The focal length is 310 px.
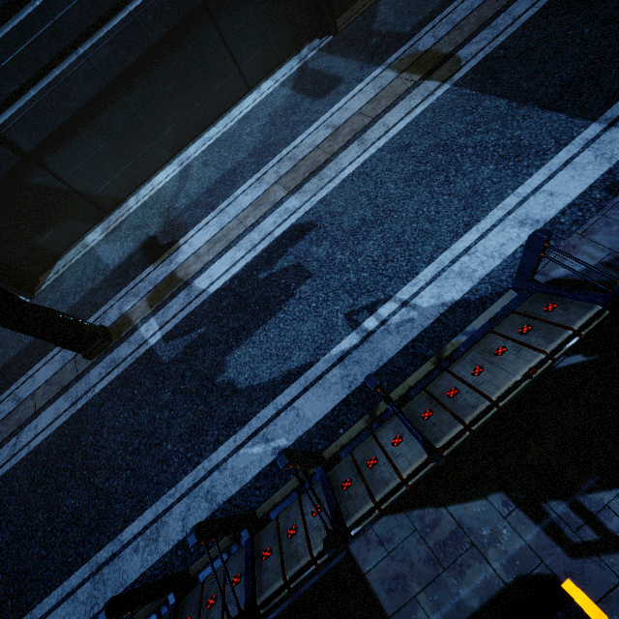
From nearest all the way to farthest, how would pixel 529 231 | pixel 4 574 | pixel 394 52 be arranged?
1. pixel 529 231
2. pixel 4 574
3. pixel 394 52

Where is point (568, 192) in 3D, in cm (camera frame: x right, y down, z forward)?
(379, -171, 453)

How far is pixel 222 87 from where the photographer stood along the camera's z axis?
9.36 m

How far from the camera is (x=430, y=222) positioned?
5195 millimetres

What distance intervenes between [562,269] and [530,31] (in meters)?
5.66

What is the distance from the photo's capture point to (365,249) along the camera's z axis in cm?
547

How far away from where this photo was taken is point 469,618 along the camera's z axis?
3051mm

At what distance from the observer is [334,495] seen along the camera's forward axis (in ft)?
11.3

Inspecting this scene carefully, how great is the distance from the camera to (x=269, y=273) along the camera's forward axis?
6.09m

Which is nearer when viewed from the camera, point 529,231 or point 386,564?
point 386,564

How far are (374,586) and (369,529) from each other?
520 millimetres

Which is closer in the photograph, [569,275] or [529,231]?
[569,275]

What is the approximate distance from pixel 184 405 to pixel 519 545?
4.99m

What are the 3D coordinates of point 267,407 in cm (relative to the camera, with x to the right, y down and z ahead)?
(-66, 154, 486)

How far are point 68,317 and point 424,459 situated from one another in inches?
274

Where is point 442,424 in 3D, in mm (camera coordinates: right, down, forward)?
(1416, 1220, 3295)

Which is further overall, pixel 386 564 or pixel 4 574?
pixel 4 574

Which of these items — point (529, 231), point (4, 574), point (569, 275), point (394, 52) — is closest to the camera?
point (569, 275)

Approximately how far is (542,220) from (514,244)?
1.77 ft

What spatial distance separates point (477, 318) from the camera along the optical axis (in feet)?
13.8

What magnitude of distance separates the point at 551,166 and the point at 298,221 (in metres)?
4.33

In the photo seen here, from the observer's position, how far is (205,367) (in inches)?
223

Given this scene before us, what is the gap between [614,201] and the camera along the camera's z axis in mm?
4234
